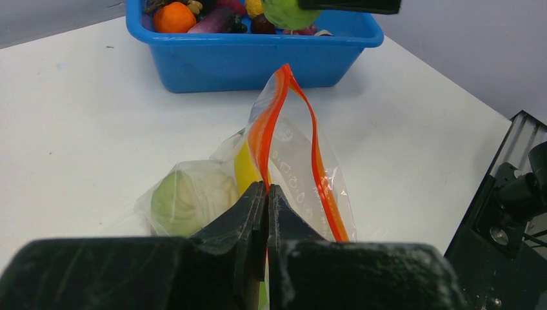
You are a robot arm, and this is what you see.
straight-line distance the blue bin at column 258, row 64 to the spot at column 417, row 49: 51.8 cm
viewer distance to the blue bin at column 258, row 64: 43.9 cm
the spot at column 94, row 166 depth estimate: 36.7 cm
the spot at column 433, row 72 distance from the spot at column 80, row 123: 73.7 cm
d(the spot at column 520, row 221, the spot at column 397, row 145): 23.4 cm
